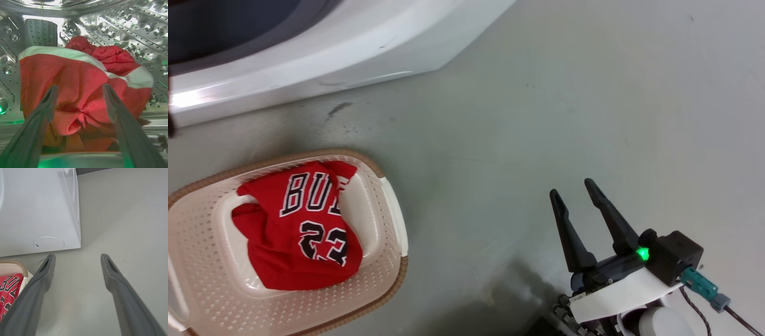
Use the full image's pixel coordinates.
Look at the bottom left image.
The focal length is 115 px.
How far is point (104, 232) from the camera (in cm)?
51.9
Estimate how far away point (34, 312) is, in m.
0.066
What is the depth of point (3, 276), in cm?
43.3
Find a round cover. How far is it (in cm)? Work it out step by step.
Position in the image: (49, 243)
Opposite edges: (33, 243), (64, 243)
Size in pixels = 64 − 33 = 31 px
Physical size ≈ 11.4 cm
Depth = focal length × physical size ÷ size in pixels = 115 × 11.4 ÷ 31 = 42.3 cm
